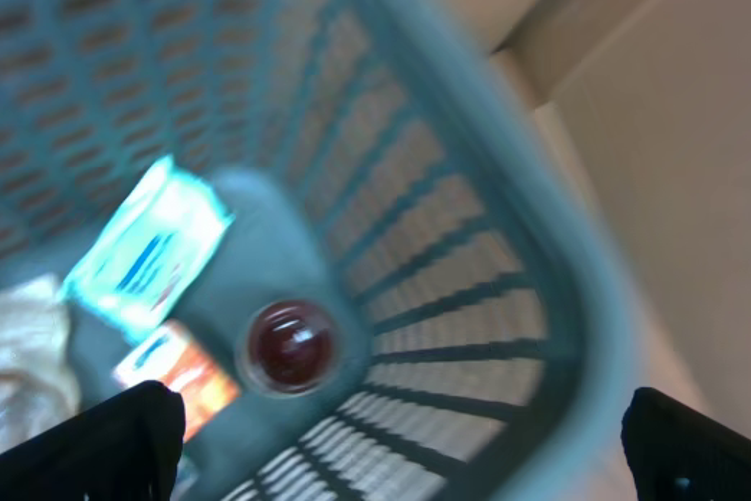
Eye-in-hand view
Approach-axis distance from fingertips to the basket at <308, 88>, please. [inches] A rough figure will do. Approximately 10 in.
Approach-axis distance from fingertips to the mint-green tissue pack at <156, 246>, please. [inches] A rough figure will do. Approximately 9 in.
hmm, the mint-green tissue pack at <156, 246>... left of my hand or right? Left.
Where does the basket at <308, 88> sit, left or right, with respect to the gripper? Left.
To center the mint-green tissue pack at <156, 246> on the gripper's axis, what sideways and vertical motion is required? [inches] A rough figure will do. Left by 7 in, down by 3 in.
